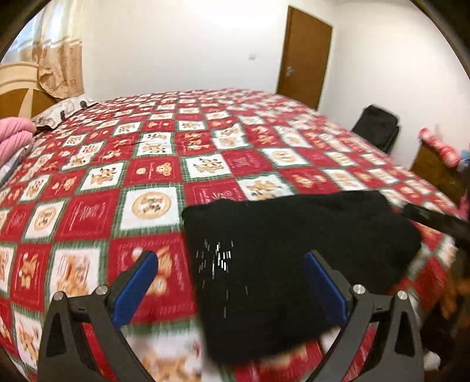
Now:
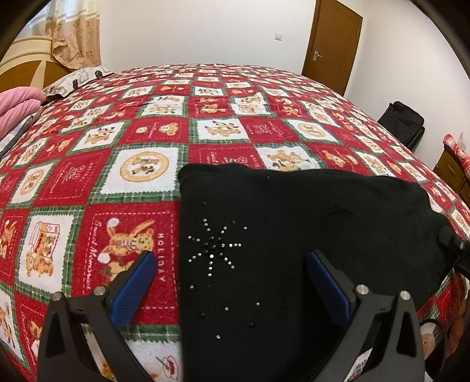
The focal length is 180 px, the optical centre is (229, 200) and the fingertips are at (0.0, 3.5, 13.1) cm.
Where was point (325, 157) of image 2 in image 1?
[295, 182]
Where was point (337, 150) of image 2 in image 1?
[305, 172]
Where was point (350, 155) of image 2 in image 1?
[318, 174]
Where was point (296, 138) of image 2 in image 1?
[270, 167]
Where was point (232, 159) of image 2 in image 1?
[219, 193]
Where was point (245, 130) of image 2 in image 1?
[227, 164]
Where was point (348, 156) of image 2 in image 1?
[316, 176]
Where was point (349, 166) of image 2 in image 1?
[317, 185]
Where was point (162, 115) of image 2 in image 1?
[155, 155]
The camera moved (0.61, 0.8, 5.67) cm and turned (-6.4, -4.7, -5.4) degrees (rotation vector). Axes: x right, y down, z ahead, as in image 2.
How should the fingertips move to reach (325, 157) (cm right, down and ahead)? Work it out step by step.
Same point in image 1: (295, 182)
Lens distortion: too large to triangulate
Estimated depth ≈ 22.2 cm
Right of the camera ≈ 13.5 cm
Down from the camera ≈ -6.0 cm
From the fingertips = (right, down, depth) − fingertips = (13.5, -6.0, 22.2) − (0.0, 3.5, 13.1) = (13.5, -9.5, 9.1) cm
Would the fingertips close on that exact spot? no
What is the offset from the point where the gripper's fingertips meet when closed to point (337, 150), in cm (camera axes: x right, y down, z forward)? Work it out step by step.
Same point in image 1: (305, 172)
Lens distortion: too large to triangulate
Estimated depth ≈ 24.4 cm
Right of the camera ≈ 17.2 cm
Down from the camera ≈ -8.0 cm
From the fingertips = (right, down, depth) − fingertips = (17.2, -8.0, 24.4) − (0.0, 3.5, 13.1) = (17.2, -11.5, 11.3) cm
Would the fingertips close on that exact spot? no
